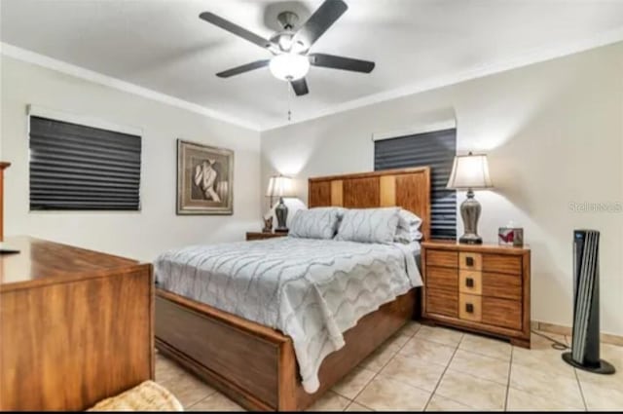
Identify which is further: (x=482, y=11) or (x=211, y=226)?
(x=211, y=226)

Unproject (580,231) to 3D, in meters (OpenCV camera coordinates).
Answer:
(1.82, 0.16, 2.10)

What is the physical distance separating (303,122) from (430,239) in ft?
7.98

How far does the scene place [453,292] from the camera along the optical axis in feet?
8.71

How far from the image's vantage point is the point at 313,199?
4.17 m

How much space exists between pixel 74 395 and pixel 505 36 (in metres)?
3.33

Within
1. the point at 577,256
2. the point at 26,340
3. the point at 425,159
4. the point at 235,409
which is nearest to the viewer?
the point at 26,340

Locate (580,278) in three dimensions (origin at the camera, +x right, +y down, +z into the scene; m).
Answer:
(1.79, 0.47, 2.06)

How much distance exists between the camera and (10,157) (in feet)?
8.65

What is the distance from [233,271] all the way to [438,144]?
2574 mm

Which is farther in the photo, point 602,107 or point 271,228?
point 271,228

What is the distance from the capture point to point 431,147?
3.35 metres

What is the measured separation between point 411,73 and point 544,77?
44.7 inches

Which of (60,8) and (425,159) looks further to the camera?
(425,159)

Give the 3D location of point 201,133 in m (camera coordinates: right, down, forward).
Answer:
(-1.48, -0.98, 4.14)

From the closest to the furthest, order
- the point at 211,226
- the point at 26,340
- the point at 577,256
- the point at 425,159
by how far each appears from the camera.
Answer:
the point at 26,340, the point at 577,256, the point at 425,159, the point at 211,226

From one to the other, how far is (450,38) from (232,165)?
3140 mm

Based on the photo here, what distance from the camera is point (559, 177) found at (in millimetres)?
2621

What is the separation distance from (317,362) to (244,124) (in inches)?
155

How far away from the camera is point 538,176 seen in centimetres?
271

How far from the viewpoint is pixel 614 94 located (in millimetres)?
2432

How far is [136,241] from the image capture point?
345 centimetres

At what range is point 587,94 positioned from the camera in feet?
8.30
